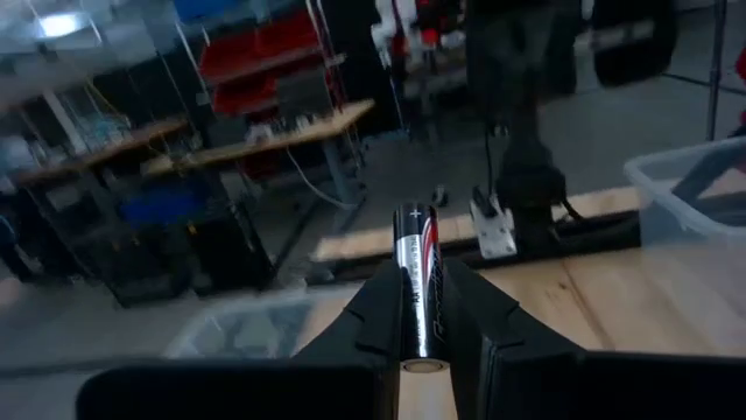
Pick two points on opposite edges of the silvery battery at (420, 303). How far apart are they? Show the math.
Actual size ≈ 4.7 cm
Opposite edges: (414, 205), (425, 371)
Size in pixels = √((425 - 414)² + (371 - 205)²) = 166 px
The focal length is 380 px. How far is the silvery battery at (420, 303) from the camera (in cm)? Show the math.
Depth = focal length · actual size / size in pixels = 380 · 4.7 / 166 = 10.8 cm
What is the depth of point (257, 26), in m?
2.993
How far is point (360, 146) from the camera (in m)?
3.783
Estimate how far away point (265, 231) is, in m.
2.979
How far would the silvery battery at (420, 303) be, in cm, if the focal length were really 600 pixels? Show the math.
Depth = focal length · actual size / size in pixels = 600 · 4.7 / 166 = 17.0 cm
